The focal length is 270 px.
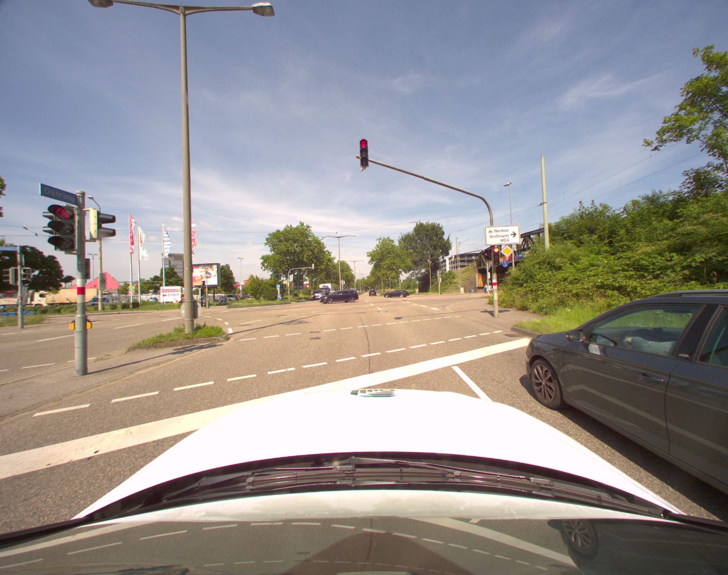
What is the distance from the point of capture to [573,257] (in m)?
14.9

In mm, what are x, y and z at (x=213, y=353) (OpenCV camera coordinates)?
(-3798, 1633, 6644)

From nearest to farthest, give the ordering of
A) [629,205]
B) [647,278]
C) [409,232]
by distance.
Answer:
[647,278] → [629,205] → [409,232]

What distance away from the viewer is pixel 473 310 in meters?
16.1

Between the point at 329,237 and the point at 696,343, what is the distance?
43.8m

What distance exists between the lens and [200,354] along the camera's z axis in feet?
21.4

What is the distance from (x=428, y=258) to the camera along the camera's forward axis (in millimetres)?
62787

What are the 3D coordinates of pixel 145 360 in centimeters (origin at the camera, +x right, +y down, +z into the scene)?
(-505, 167, 614)

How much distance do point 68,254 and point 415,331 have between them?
8466 mm

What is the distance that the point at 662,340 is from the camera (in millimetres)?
2108

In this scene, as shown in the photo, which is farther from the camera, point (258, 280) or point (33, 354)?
point (258, 280)

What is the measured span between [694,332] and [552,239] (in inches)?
949

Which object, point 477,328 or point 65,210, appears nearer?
point 65,210

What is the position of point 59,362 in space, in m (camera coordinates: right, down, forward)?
(-7.37, 1.80, 6.49)

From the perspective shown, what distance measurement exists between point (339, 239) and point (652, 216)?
36498mm

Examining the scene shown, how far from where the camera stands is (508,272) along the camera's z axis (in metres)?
17.1

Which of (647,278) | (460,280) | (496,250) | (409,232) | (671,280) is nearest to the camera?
(671,280)

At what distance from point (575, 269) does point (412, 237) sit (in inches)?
2088

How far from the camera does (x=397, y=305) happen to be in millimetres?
22897

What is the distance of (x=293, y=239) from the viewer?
46.1 metres

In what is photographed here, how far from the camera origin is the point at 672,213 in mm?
13950

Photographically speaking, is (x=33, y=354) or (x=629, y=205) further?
(x=629, y=205)

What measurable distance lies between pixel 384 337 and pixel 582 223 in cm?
1813
